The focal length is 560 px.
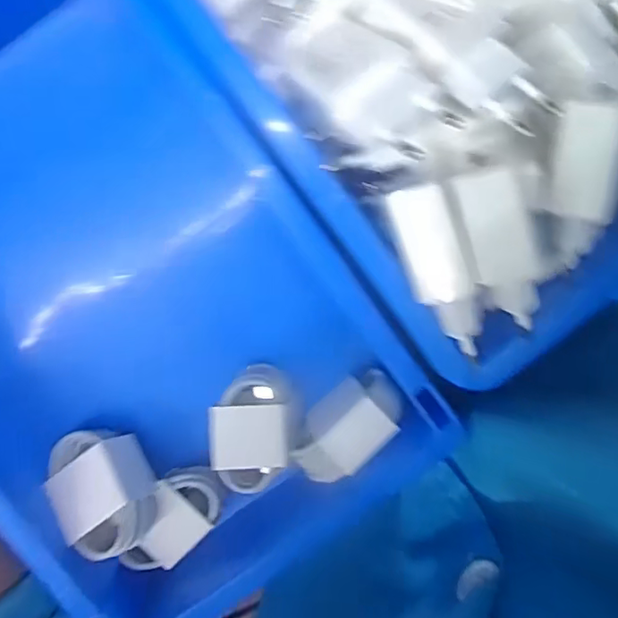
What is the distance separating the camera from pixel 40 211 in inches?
13.06

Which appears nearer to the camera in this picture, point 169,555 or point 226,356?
point 169,555

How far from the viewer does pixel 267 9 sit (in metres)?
0.220

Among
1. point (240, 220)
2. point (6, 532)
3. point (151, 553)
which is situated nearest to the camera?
point (6, 532)

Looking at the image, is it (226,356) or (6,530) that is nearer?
(6,530)

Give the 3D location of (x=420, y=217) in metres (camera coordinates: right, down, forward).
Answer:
(0.043, -0.035, 0.213)

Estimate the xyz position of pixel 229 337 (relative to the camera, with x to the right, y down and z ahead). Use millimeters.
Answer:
(-55, 19, 383)

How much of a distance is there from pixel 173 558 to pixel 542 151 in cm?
27.5

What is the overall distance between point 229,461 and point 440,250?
0.544ft

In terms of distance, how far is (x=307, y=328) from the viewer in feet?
1.249

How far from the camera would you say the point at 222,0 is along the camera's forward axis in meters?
0.228

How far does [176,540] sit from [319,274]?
18.1 cm

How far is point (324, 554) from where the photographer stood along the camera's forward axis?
324 millimetres

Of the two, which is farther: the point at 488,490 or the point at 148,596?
the point at 148,596

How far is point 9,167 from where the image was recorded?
0.313 metres

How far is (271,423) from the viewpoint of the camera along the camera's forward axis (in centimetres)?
30.7

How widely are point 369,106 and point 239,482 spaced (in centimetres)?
21.1

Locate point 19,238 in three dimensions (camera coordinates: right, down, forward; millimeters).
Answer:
(-175, -42, 325)

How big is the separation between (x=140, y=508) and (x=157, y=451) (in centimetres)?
4.2

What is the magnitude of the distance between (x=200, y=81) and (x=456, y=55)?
0.565ft

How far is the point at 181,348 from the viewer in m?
0.373

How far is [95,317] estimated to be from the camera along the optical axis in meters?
0.353

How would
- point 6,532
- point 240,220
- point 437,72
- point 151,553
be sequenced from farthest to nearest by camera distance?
point 240,220, point 151,553, point 6,532, point 437,72
